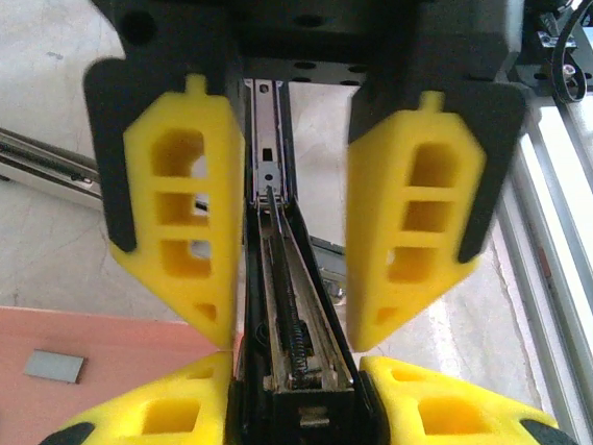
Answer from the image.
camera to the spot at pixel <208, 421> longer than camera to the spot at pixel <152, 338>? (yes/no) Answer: no
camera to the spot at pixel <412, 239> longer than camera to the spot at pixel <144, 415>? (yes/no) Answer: yes
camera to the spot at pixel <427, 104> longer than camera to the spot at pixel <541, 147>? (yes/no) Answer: no
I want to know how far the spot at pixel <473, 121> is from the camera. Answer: 0.080m
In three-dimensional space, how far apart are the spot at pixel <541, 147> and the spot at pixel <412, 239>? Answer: 0.250m
